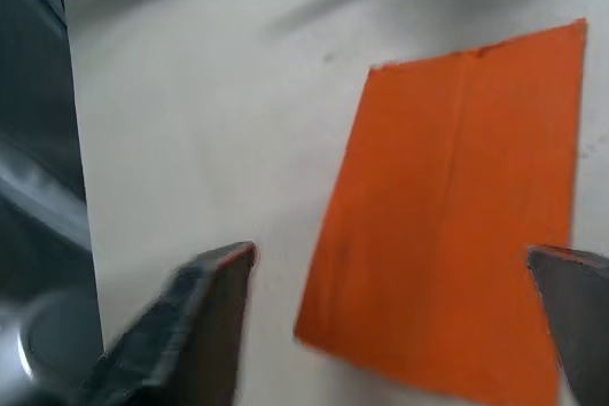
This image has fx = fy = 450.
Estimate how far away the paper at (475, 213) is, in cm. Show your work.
Physical size ≈ 7.2 cm
Opposite edges: (329, 203), (570, 221)
Size in pixels = sqrt((570 - 329)^2 + (221 - 203)^2) = 242 px
Distance from the camera = focal length * physical size / size in pixels = 450 * 7.2 / 242 = 13.4 cm
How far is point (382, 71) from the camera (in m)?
0.170
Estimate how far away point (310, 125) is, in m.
0.167
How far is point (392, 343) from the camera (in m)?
0.120
